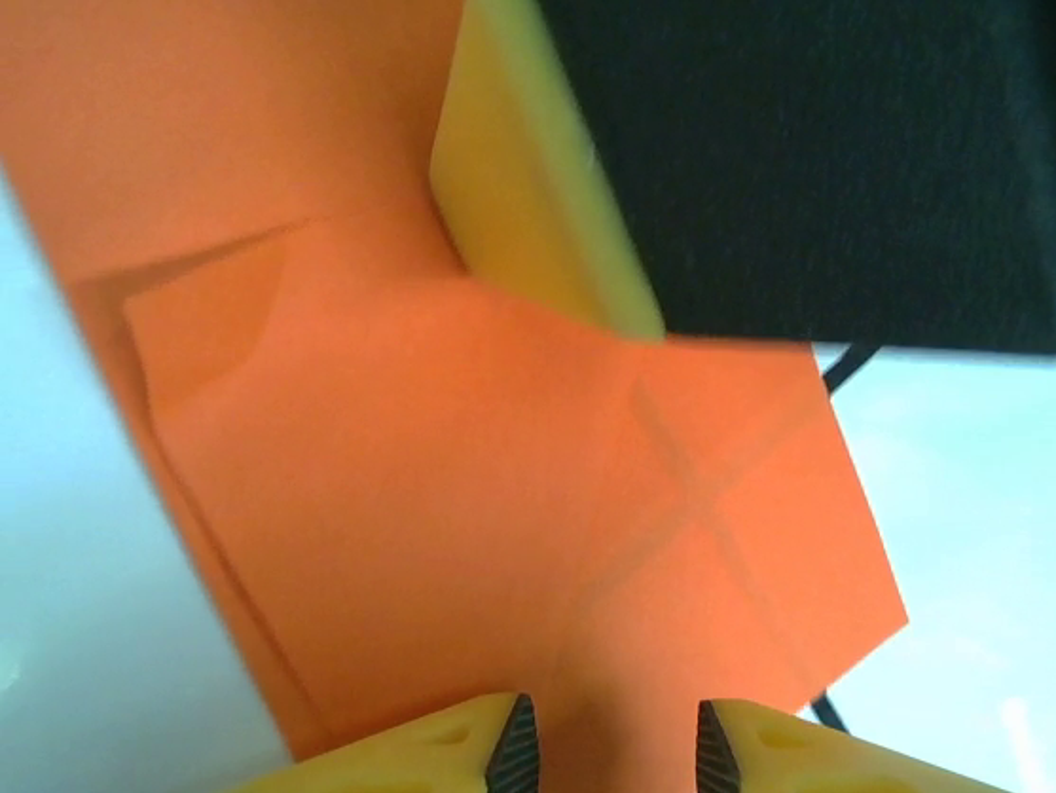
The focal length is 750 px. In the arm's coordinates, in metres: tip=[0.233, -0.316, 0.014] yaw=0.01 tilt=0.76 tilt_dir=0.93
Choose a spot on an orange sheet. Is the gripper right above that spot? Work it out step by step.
Orange sheet: pixel (444, 494)
Where the gripper would land: (583, 719)
Gap right in the picture ≈ -0.020 m
Gap up in the picture ≈ 0.029 m
Picture right, in the arm's axes = (cos(yaw), sin(yaw)) = (cos(0.01), sin(0.01)) = (1.000, 0.010)
Picture up, in the arm's axes = (-sin(yaw), cos(yaw)) = (-0.010, 1.000)
Move = gap right × picture right + gap up × picture up = -0.020 × (1.000, 0.010) + 0.029 × (-0.010, 1.000) = (-0.020, 0.029) m
New position = tip + move = (0.233, -0.316) + (-0.020, 0.029) = (0.213, -0.287) m
Length of the move = √((-0.020)² + 0.029²) = 0.035 m
Lined up (within 0.02 m)? 0.035 ≥ 0.02, so no
